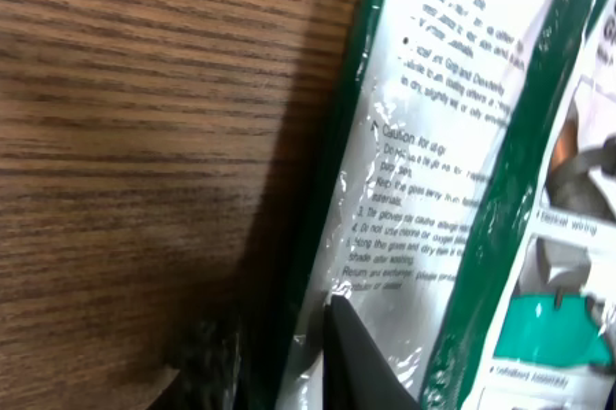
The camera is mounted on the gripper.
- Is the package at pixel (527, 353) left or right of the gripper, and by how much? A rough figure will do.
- The left/right gap between the gripper fingers and the package at pixel (527, 353) measures 73 mm right.
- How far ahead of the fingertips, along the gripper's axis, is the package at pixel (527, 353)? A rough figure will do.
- The along-axis distance from the fingertips to the package at pixel (527, 353) works out to 25 mm.
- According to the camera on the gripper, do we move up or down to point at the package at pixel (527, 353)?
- Seen from the hand camera, aiming at the package at pixel (527, 353) calls for a shift down.
